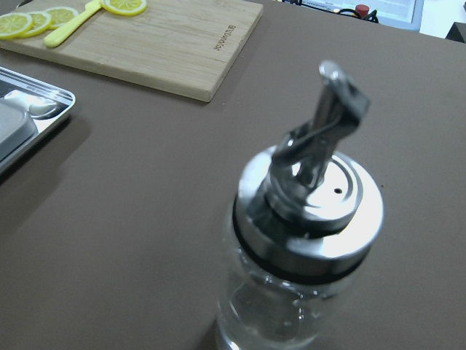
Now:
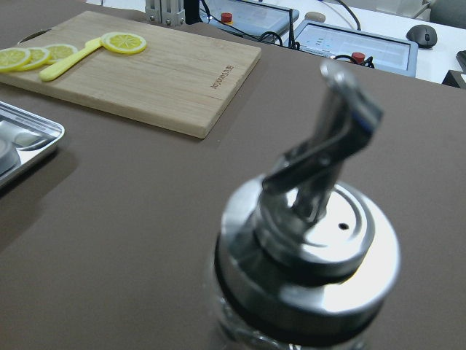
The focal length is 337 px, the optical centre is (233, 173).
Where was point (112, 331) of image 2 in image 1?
[137, 280]
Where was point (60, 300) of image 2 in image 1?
[89, 255]
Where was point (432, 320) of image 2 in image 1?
[420, 265]
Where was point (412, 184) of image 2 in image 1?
[409, 142]
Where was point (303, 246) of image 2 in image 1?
[305, 208]
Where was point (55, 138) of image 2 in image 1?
[67, 105]
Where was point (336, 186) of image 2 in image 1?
[333, 156]
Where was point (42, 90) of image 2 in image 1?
[48, 57]
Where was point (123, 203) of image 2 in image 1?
[137, 166]
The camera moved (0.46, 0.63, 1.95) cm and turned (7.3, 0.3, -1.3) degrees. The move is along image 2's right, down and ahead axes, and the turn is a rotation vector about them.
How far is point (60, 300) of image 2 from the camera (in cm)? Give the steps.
Same point in image 1: (89, 255)
Lens distortion: small
With the camera's turn undone = (89, 255) rotated by (-7.3, -0.3, 1.3) degrees = (79, 299)
Shift in x = 79 - 60 = 19 px
Pixels from centre = 79 - 233 = -154 px
Depth = (focal length · move right - pixels from centre · move ahead) / shift = (337 · 0.46 - (-154) · 1.95) / 19 = (155.02 - (-300.3)) / 19 = 455.32 / 19 = 24.0 cm
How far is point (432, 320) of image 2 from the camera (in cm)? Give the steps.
Same point in image 1: (420, 265)
Lens distortion: small
With the camera's turn undone = (420, 265) rotated by (-7.3, -0.3, 1.3) degrees = (423, 317)
Shift in x = 423 - 432 = -9 px, too small to triangulate
Depth by eye ≈ 25.0 cm
